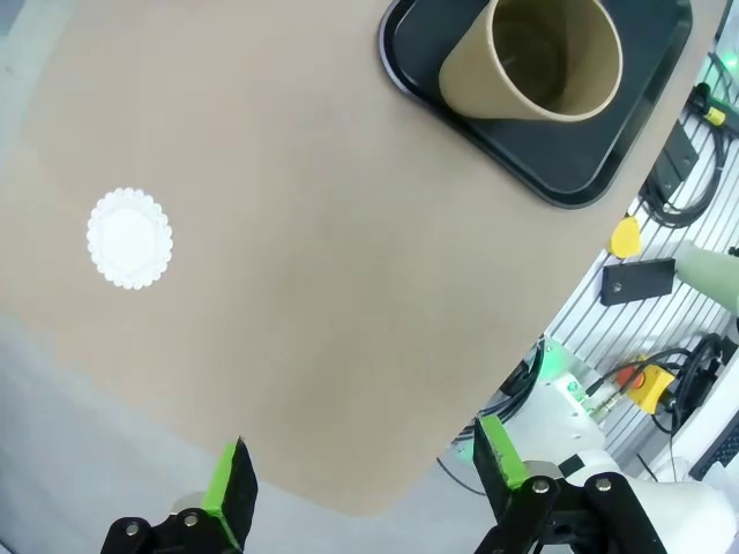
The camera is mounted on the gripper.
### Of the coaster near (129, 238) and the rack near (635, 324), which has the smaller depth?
the coaster

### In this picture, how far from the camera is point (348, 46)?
It's roughly 30.9cm from the lens.

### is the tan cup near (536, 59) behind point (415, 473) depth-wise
No

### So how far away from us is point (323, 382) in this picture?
It's 41.0cm away.

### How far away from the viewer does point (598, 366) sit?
Approximately 60.2cm.

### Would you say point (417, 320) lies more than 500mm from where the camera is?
No

